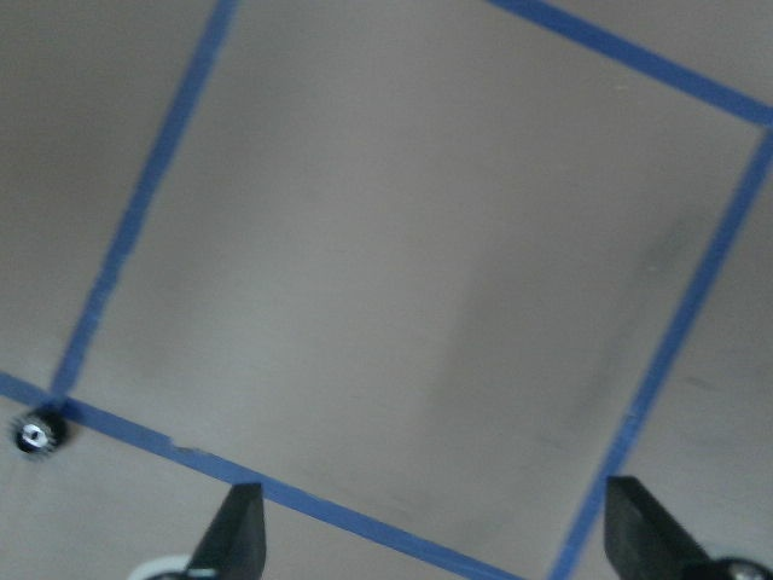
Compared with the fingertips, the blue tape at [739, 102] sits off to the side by 5.6 inches right.
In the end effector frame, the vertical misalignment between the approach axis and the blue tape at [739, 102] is 5.2 inches up.
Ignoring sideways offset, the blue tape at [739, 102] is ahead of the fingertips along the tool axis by 3.9 inches.
